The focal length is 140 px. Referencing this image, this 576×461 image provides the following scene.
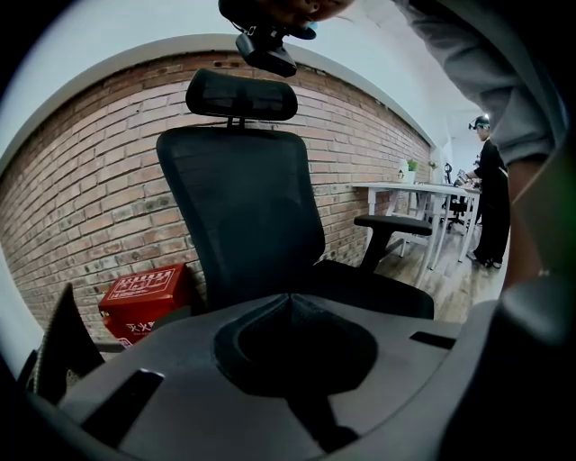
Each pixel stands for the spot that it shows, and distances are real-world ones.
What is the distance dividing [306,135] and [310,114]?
132 millimetres

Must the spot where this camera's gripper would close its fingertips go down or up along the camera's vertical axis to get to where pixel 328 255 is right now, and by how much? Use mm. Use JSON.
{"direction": "down", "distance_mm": 119}

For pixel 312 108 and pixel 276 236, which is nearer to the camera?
pixel 276 236

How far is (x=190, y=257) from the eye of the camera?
1.656 feet

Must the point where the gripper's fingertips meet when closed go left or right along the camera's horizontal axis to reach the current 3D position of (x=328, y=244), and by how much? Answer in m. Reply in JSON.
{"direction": "right", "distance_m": 0.257}

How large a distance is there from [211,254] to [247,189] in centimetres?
22.1

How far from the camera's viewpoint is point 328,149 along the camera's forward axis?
2.246 ft

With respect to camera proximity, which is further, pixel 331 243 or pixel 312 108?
pixel 331 243

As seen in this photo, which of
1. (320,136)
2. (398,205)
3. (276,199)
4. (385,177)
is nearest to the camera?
(276,199)

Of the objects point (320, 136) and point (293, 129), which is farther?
point (320, 136)

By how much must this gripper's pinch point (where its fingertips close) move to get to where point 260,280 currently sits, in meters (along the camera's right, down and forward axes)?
(-0.092, 0.108, 0.298)

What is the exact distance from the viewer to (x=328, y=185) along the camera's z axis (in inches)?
28.89

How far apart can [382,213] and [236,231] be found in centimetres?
125.1

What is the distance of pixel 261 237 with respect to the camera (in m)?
0.419

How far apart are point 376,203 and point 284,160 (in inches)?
36.07

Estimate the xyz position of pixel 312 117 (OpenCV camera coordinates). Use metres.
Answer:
(0.134, -0.593, 0.596)

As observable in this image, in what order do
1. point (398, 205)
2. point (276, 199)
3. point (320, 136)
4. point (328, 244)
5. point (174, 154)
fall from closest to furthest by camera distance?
point (174, 154), point (276, 199), point (320, 136), point (328, 244), point (398, 205)

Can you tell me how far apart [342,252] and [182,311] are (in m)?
0.951

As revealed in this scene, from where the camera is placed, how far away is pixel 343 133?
27.63 inches

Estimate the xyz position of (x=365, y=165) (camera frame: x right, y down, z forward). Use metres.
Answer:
(0.563, -0.461, 0.846)

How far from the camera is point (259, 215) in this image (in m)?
0.422

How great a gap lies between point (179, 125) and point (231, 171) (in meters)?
0.337

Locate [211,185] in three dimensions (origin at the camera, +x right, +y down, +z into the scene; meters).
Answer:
(-0.216, -0.127, 0.350)

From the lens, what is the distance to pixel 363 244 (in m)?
1.032

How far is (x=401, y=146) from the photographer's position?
106.0 cm

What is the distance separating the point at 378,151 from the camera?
88.5 cm

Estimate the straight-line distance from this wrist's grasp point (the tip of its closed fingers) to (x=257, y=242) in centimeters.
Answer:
31.8
